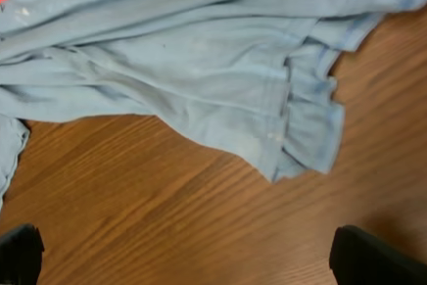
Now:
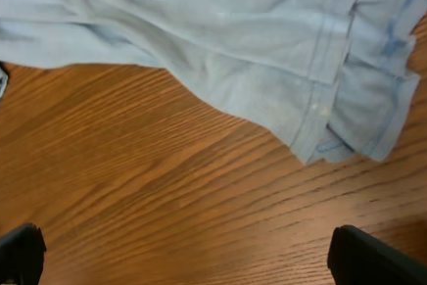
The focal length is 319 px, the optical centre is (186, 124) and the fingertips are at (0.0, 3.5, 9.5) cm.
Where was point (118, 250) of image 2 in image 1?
[127, 276]
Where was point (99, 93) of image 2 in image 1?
[105, 139]
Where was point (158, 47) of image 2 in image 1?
[149, 99]
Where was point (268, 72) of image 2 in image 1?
[233, 112]
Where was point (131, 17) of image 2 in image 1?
[128, 78]
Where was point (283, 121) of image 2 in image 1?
[249, 149]
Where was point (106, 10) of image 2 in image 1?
[108, 74]
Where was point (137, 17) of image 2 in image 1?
[132, 77]
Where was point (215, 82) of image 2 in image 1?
[195, 123]
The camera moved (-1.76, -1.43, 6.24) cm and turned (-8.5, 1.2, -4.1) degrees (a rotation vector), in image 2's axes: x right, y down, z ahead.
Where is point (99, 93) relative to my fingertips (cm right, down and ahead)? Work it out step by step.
Same point in image 1: (105, 139)
Lens distortion: small
Corrected for the turn = (105, 139) rotated by (8.5, -1.2, 4.1) degrees = (98, 85)
Shift in y = 85 - 93 = -8 px, too small to triangulate
Estimated depth ~ 29.7 cm
Right of the camera = (x - centre x) * depth / focal length = (99 - 186) * 29.7 / 319 = -8.1 cm
Down from the camera = (y - centre y) * depth / focal length = (93 - 124) * 29.7 / 319 = -2.9 cm
Offset = (right, down, depth) - fingertips = (-8.1, -2.9, 29.7) - (0.0, 3.5, 9.5) = (-8.1, -6.4, 20.2) cm
Between the fingers? no
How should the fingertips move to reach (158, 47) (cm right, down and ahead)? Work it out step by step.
Same point in image 1: (149, 99)
Lens distortion: small
Corrected for the turn = (149, 99) rotated by (8.5, -1.2, 4.1) degrees = (145, 47)
Shift in x = 145 - 158 = -13 px
Pixels from centre = 145 - 186 = -41 px
Depth = (focal length * move right - pixels from centre * move ahead) / shift = (319 * (-1.76) - (-41) * 6.24) / (-13) = (-561.44 - (-255.84)) / (-13) = -305.6 / (-13) = 23.5 cm
Right of the camera = (x - centre x) * depth / focal length = (158 - 186) * 23.5 / 319 = -2.1 cm
Down from the camera = (y - centre y) * depth / focal length = (47 - 124) * 23.5 / 319 = -5.7 cm
Offset = (right, down, depth) - fingertips = (-2.1, -5.7, 23.5) - (0.0, 3.5, 9.5) = (-2.1, -9.2, 14.0) cm
Between the fingers? no
